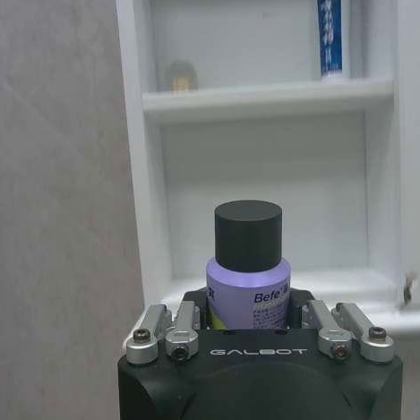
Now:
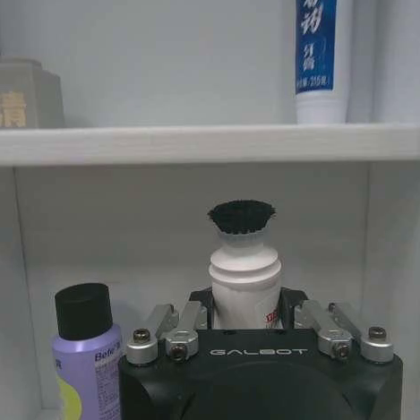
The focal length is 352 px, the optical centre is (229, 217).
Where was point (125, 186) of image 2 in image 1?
[227, 133]
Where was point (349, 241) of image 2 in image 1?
[355, 156]
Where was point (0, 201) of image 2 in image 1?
[162, 142]
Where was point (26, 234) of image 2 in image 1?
[169, 165]
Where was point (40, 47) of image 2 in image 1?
[183, 58]
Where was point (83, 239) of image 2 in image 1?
[202, 166]
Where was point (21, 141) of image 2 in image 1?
[203, 96]
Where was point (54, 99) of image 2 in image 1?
[197, 83]
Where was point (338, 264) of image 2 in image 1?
[350, 170]
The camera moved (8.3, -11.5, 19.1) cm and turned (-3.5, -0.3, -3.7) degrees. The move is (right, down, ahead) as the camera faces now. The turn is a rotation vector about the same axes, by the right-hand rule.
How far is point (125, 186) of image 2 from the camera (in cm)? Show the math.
Same point in image 1: (227, 133)
Lens distortion: small
With the camera's turn undone = (227, 133) rotated by (3.5, 0.3, 3.7) degrees = (235, 110)
Parallax in x = 235 - 125 = 110 px
Pixels from centre = 235 - 229 = 6 px
Depth = (focal length * move right - pixels from centre * move ahead) / parallax = (352 * 8.3 - 6 * 19.1) / 110 = (2921.6 - 114.6) / 110 = 2807 / 110 = 25.5 cm
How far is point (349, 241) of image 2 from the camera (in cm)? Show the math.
Same point in image 1: (355, 156)
Lens distortion: small
With the camera's turn undone = (355, 156) rotated by (3.5, 0.3, 3.7) degrees = (363, 142)
Parallax in y = 142 - 241 = -99 px
Pixels from centre = 142 - 217 = -75 px
Depth = (focal length * move down - pixels from centre * move ahead) / parallax = (352 * (-11.5) - (-75) * 19.1) / (-99) = (-4048 - (-1432.5)) / (-99) = -2615.5 / (-99) = 26.4 cm
